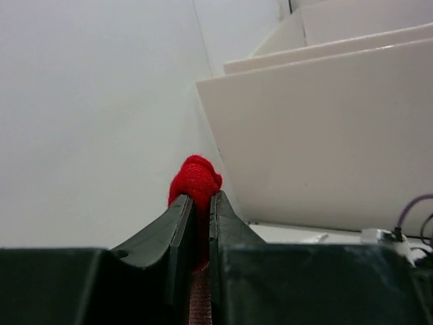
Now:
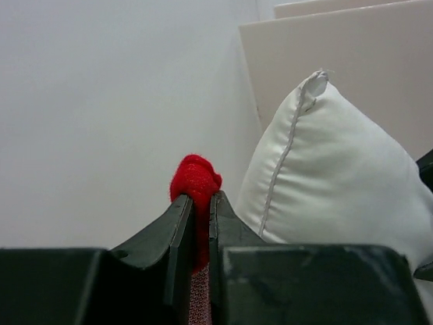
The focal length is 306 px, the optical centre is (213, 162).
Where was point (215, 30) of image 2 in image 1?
[176, 88]
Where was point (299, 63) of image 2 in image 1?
[250, 109]
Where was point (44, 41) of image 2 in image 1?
[37, 111]
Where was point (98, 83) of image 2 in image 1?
[82, 141]
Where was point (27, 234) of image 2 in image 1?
hidden
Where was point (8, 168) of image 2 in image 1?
[9, 220]
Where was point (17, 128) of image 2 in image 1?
[16, 185]
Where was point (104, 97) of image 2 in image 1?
[87, 152]
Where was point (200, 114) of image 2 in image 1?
[170, 160]
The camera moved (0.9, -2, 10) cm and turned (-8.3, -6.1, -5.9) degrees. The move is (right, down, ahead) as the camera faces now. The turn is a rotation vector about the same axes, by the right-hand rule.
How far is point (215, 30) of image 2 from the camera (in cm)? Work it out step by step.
Same point in image 1: (176, 88)
Lens distortion: small
With the camera's turn undone = (176, 88) rotated by (8.3, 6.1, 5.9) degrees = (218, 38)
Shift in y = 38 - 30 = 8 px, too small to triangulate
Depth by eye ≈ 75.4 cm
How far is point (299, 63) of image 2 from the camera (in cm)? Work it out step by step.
Same point in image 1: (250, 109)
Lens distortion: small
With the camera's turn undone = (250, 109) rotated by (8.3, 6.1, 5.9) degrees = (294, 66)
Shift in x = 294 - 299 = -5 px, too small to triangulate
Depth by eye ≈ 79.2 cm
